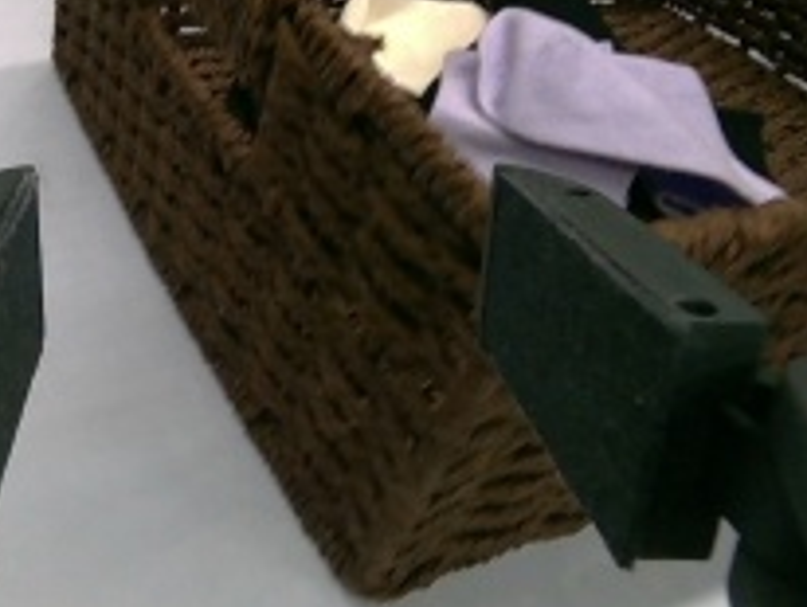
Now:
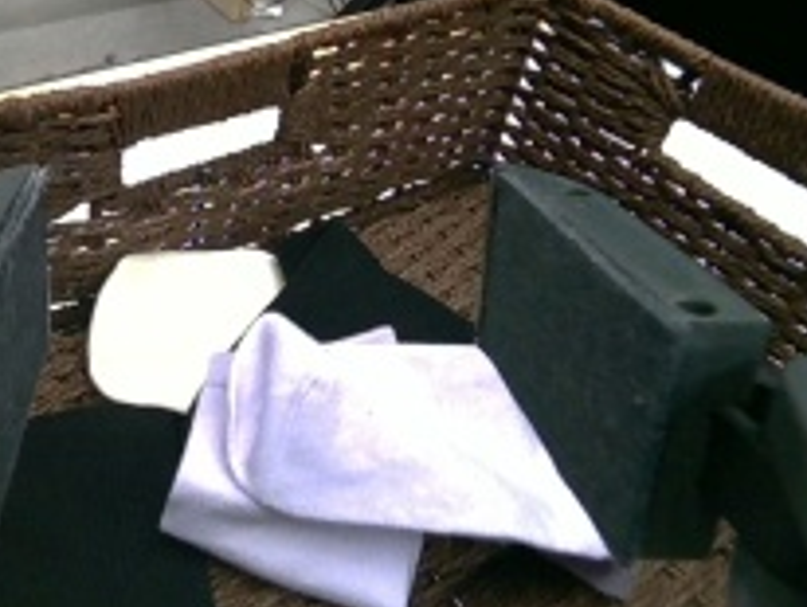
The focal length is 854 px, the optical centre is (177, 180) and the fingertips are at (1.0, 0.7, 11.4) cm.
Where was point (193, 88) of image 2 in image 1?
out of view
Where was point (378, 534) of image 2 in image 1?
[600, 173]
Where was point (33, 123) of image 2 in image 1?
out of view
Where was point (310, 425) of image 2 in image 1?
[556, 70]
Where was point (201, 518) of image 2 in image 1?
[457, 140]
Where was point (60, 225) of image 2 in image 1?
out of view
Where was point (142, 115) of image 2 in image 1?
out of view
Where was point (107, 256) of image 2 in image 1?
out of view
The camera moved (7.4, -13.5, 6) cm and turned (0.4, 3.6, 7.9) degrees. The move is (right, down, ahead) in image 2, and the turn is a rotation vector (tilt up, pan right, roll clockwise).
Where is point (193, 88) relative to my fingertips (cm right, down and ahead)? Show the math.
In image 1: out of view, so can't triangulate
Depth by eye: about 33.0 cm
Right of the camera = (x - centre x) * depth / focal length = (193 - 177) * 33.0 / 854 = 0.6 cm
Down from the camera = (y - centre y) * depth / focal length = (88 - 180) * 33.0 / 854 = -3.6 cm
Offset = (right, down, depth) - fingertips = (0.6, -3.6, 33.0) - (1.0, 0.7, 11.4) = (-0.4, -4.3, 21.6) cm
Would closing now pinch that exact spot? no
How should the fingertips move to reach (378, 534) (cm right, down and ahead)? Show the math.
In image 1: (600, 173)
Lens distortion: small
Without the rotation = (600, 173) rotated by (-0.4, -3.6, -7.9) degrees = (531, 126)
Shift in y = 126 - 534 = -408 px
Pixels from centre = 126 - 180 = -54 px
Depth = (focal length * move down - pixels from centre * move ahead) / shift = (854 * (-13.5) - (-54) * 6) / (-408) = (-11529 - (-324)) / (-408) = -11205 / (-408) = 27.5 cm
Right of the camera = (x - centre x) * depth / focal length = (378 - 177) * 27.5 / 854 = 6.5 cm
Down from the camera = (y - centre y) * depth / focal length = (534 - 180) * 27.5 / 854 = 11.4 cm
Offset = (right, down, depth) - fingertips = (6.5, 11.4, 27.5) - (1.0, 0.7, 11.4) = (5.5, 10.7, 16.1) cm
Would closing now pinch that exact spot? no
